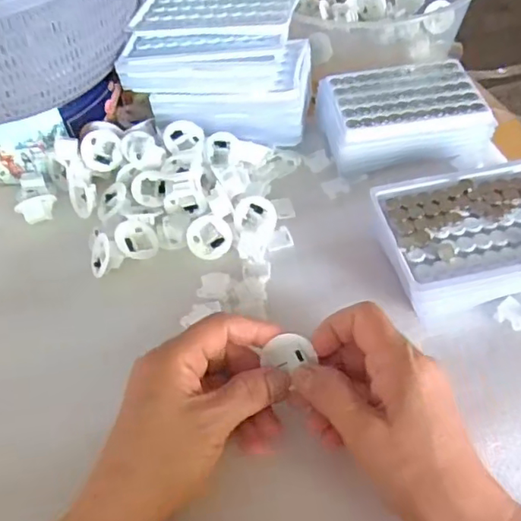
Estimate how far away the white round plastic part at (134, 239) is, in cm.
41.2
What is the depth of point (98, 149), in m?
0.449
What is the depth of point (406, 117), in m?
0.457
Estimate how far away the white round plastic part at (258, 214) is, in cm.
41.7
